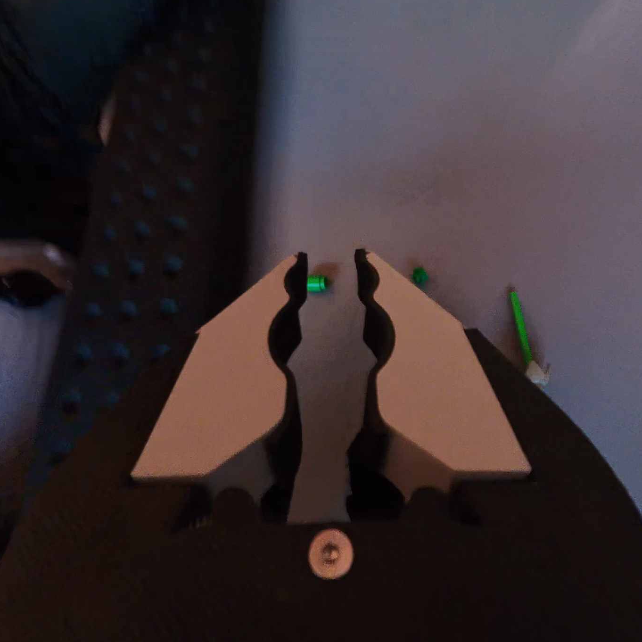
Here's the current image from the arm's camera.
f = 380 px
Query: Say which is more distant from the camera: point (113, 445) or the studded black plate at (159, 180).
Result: studded black plate at (159, 180)
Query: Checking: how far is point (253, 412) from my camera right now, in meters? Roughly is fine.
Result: 0.08
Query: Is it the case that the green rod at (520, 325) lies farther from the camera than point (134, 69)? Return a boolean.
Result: False
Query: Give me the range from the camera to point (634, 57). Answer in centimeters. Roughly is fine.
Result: 16
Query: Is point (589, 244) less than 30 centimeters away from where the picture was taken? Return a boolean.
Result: True
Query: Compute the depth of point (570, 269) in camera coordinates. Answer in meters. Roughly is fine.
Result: 0.15
